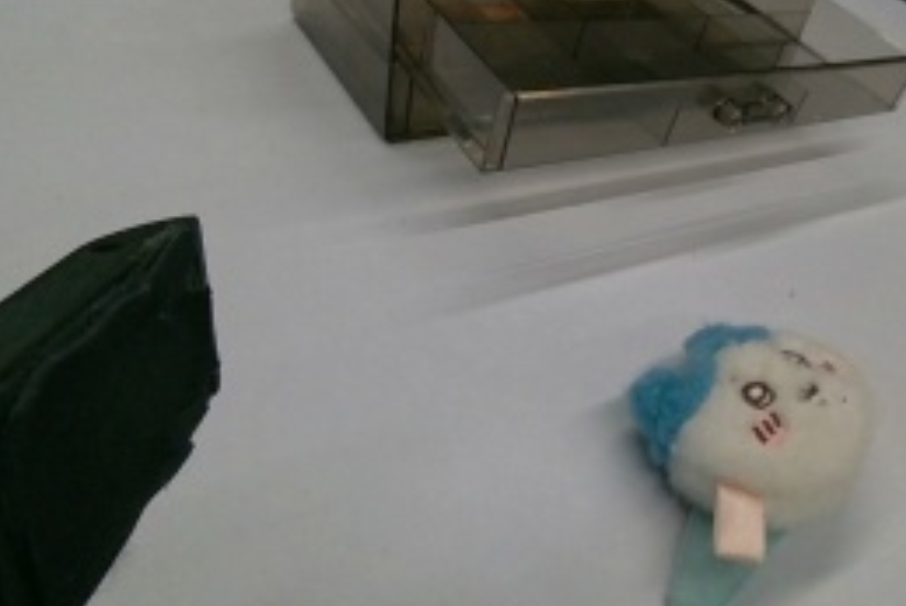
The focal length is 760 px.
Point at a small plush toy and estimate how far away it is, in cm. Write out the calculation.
Location: (750, 408)
Edge pixels: (673, 487), (863, 454)
Apparent size = sqrt((863 - 673)^2 + (487 - 454)^2) = 193 px
Physical size: about 4.7 cm
Distance = focal length * physical size / apparent size = 760 * 4.7 / 193 = 18.5 cm
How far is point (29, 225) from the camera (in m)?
0.233
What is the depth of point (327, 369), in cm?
21.1
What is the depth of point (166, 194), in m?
0.258
